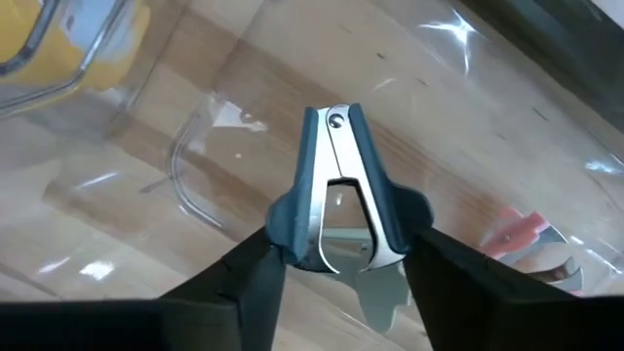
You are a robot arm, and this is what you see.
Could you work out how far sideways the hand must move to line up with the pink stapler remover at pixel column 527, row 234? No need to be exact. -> 9 cm right.
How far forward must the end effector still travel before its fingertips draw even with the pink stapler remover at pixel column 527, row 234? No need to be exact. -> 4 cm.
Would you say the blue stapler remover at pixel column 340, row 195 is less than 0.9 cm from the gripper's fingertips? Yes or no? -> No.
